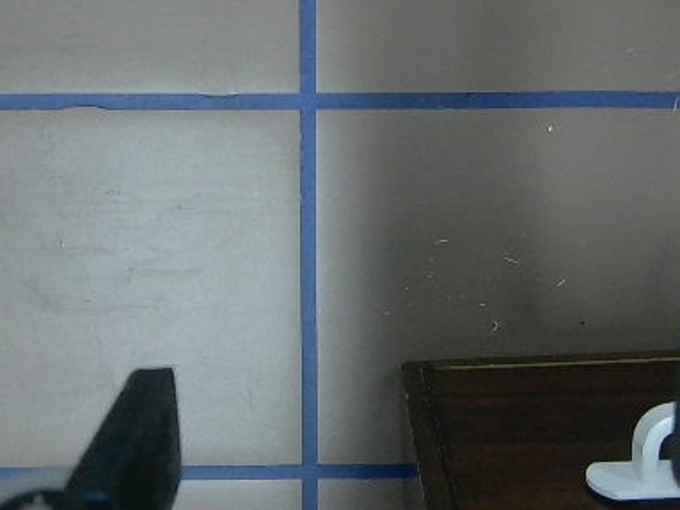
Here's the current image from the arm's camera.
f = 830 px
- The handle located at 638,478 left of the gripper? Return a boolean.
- false
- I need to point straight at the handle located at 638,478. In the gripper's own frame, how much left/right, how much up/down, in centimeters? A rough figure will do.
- Move the gripper 10 cm right and 13 cm down.
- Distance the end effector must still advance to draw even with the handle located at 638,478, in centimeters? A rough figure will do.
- About 17 cm along the axis.
